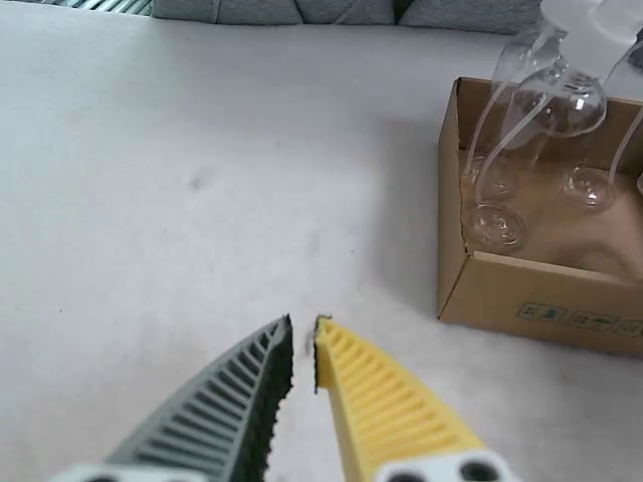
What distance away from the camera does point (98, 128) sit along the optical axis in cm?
39.5

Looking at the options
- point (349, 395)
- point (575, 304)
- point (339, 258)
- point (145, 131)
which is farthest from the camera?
point (145, 131)

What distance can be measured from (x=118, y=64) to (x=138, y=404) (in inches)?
14.26

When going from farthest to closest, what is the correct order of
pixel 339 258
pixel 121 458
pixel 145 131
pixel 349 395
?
pixel 145 131
pixel 339 258
pixel 349 395
pixel 121 458

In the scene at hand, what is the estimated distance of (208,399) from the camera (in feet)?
0.32

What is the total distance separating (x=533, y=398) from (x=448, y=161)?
162 millimetres

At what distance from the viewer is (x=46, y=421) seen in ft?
0.76

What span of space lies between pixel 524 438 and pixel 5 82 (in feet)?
1.71

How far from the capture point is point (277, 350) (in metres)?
0.12

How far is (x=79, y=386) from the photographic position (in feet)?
0.80

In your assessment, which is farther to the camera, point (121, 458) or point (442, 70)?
point (442, 70)

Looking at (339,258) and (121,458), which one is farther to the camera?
(339,258)

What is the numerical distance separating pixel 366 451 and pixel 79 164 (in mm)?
357

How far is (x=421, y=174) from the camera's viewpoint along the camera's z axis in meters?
0.36

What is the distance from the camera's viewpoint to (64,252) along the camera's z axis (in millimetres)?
305

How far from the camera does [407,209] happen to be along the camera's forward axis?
0.34 metres

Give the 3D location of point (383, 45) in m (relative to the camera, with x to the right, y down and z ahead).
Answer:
(0.065, -0.209, 0.494)

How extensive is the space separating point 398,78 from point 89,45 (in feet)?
1.07

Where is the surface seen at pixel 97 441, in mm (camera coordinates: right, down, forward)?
(-111, 100, 225)

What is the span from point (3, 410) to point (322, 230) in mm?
209

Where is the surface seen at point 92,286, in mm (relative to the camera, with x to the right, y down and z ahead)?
(-145, 30, 287)

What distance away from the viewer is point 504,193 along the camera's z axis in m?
0.34

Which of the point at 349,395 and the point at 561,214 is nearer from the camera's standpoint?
the point at 349,395
